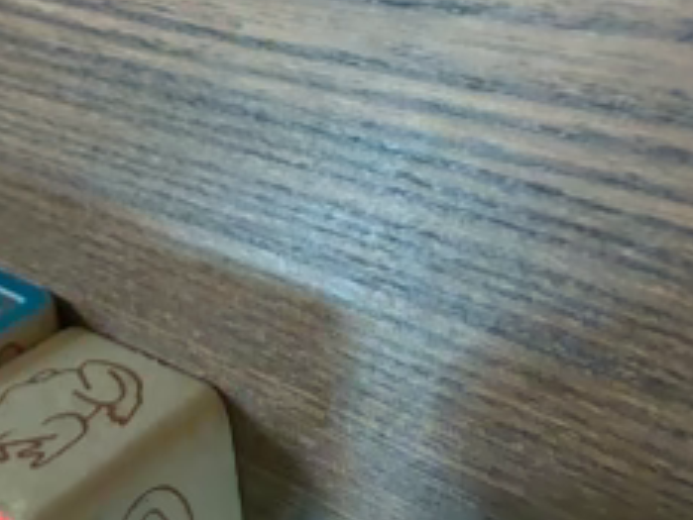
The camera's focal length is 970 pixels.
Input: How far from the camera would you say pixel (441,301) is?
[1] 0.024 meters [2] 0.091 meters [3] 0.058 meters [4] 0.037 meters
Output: 2
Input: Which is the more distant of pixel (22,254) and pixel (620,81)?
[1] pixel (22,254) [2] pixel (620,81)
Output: 1
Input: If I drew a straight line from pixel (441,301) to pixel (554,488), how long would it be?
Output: 0.021 meters
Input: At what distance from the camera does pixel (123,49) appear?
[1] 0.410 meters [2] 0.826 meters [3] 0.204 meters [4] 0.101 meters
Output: 4
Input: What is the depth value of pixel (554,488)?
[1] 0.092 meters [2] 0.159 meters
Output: 1
